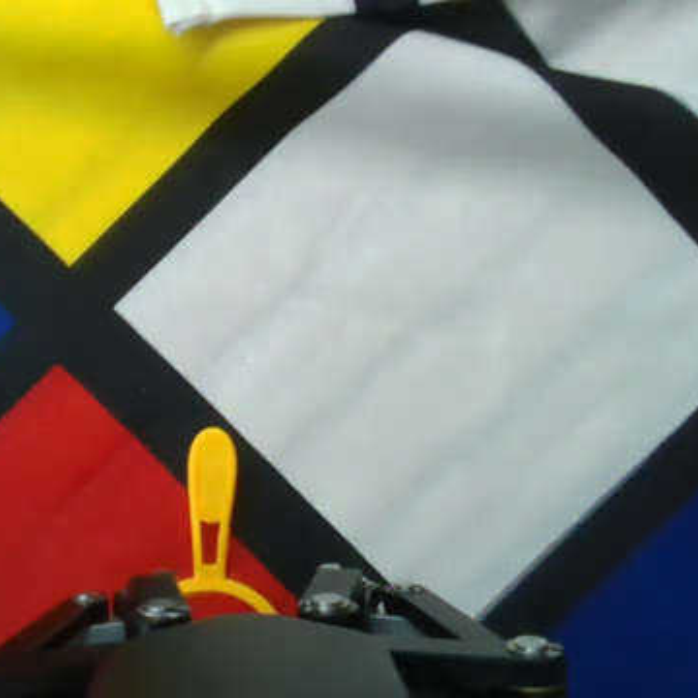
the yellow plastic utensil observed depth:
30.2 cm
